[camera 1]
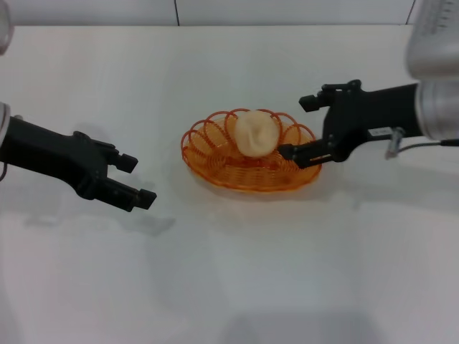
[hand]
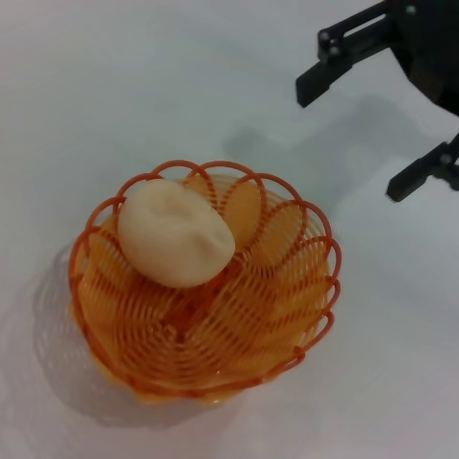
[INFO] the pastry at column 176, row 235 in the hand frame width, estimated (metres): 0.067
